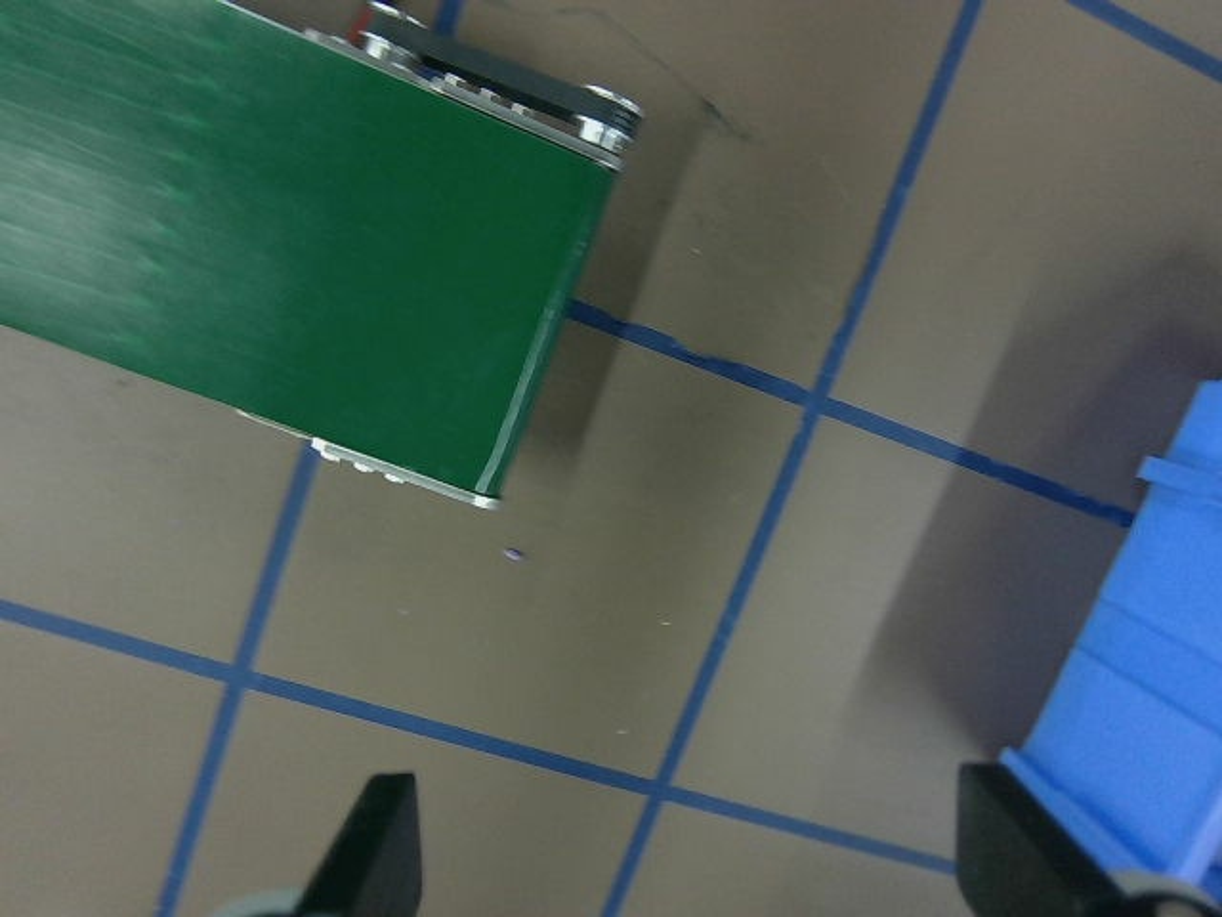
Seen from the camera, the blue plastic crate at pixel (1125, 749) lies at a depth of 46.2 centimeters.
